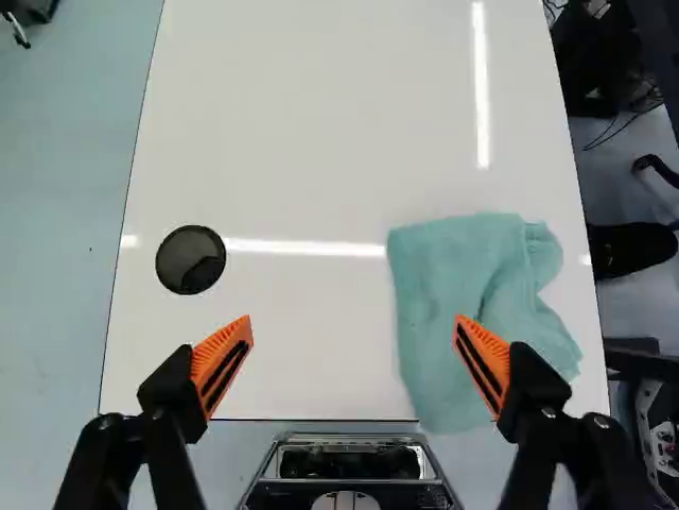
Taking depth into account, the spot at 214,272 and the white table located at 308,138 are 22 cm apart.
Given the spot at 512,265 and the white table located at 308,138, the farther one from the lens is the white table located at 308,138.
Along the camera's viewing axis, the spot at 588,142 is 121 cm out.
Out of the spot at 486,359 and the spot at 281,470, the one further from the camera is the spot at 281,470.
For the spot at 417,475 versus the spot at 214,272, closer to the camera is the spot at 214,272.
